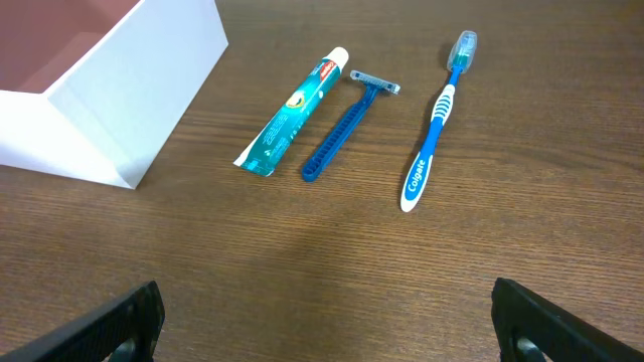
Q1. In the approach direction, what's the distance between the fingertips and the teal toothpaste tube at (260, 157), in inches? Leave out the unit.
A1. 6.3

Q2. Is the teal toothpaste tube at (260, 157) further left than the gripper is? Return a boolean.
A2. True

